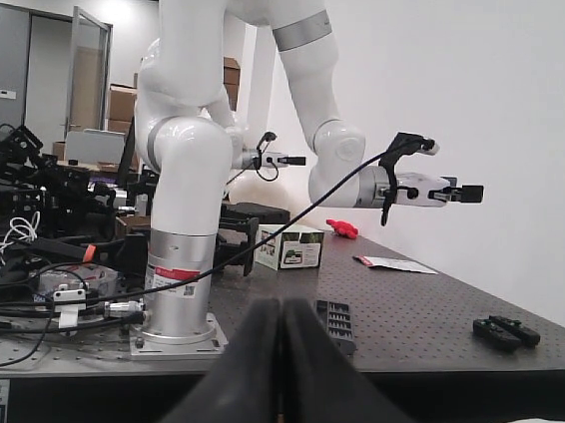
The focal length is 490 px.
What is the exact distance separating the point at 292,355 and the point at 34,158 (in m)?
1.134

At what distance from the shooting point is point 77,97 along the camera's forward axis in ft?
16.510

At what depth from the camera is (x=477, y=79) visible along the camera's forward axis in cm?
130.4

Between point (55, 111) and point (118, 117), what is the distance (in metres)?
1.204

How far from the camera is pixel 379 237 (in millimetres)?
1793

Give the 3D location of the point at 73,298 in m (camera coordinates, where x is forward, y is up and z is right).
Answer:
(0.676, -0.119, -0.286)

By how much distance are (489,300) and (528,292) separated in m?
0.085

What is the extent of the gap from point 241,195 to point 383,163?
1.521 m

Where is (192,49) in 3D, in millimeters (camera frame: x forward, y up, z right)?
(661, 219, -122)

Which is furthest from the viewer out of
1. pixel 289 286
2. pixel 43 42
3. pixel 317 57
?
pixel 43 42

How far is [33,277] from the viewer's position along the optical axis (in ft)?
2.393

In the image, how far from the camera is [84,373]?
1.945ft

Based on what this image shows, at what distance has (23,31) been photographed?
16.158 ft

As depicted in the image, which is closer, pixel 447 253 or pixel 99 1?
pixel 447 253

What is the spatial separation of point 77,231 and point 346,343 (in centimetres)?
72.2

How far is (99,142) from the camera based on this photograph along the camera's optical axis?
3.132m

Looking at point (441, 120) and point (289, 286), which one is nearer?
point (289, 286)

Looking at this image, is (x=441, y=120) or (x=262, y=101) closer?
(x=441, y=120)

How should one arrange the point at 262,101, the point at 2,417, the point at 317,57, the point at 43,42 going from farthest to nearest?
the point at 43,42 > the point at 262,101 > the point at 317,57 > the point at 2,417

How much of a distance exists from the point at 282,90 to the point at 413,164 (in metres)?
1.262

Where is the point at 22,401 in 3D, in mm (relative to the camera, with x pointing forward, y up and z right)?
(578, -220, -301)

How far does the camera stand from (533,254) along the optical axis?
44.48 inches

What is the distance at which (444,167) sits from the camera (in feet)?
4.669
